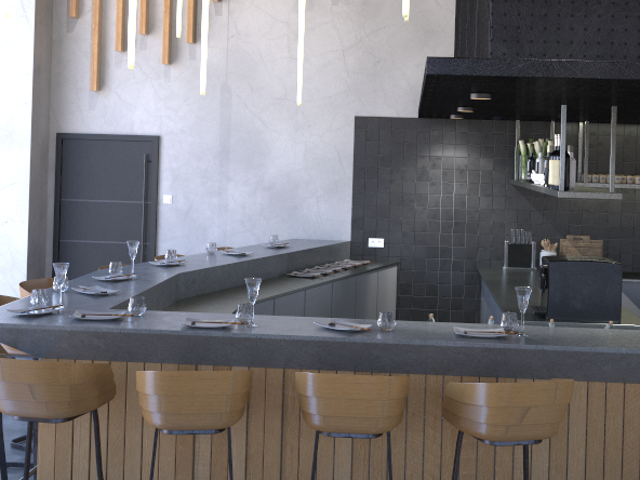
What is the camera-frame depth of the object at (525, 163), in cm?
886.3
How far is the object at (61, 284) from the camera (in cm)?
496.9
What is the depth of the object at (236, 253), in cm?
773.9
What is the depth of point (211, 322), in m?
4.554
